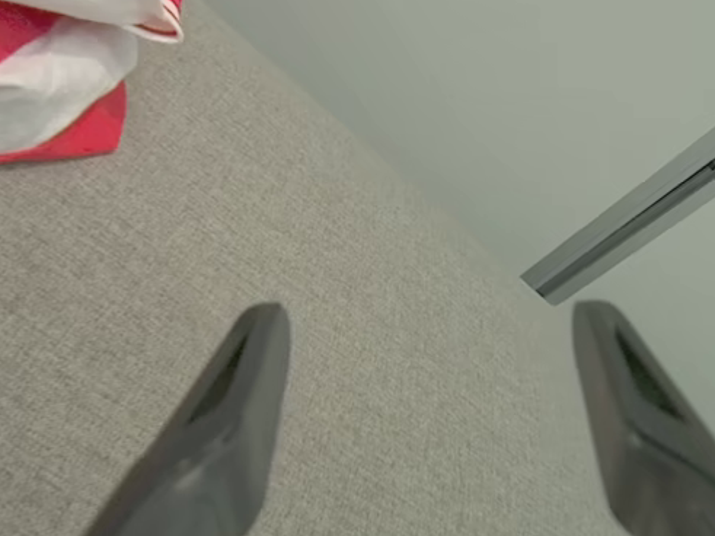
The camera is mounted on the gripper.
[INFO] point (241, 251) camera range: 27.4cm.
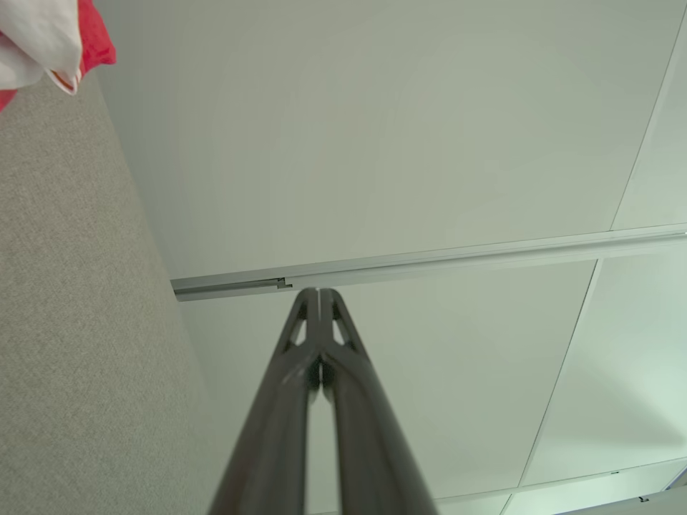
[INFO] point (260, 165) camera range: 64.6cm.
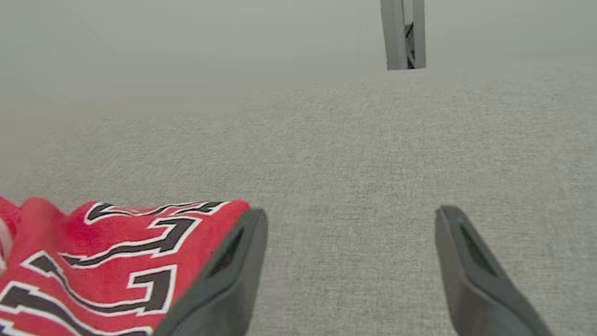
[INFO] point (347, 147) camera range: 28.6cm.
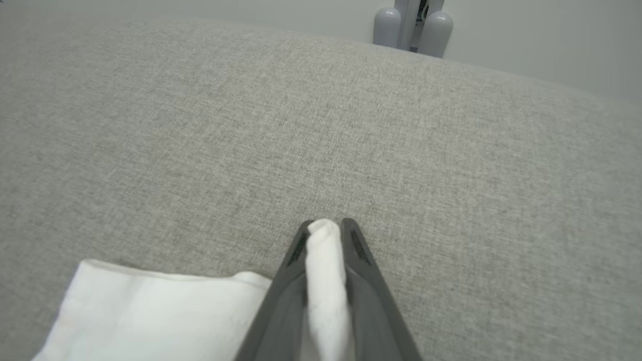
[INFO] point (525, 205) camera range: 9.4cm.
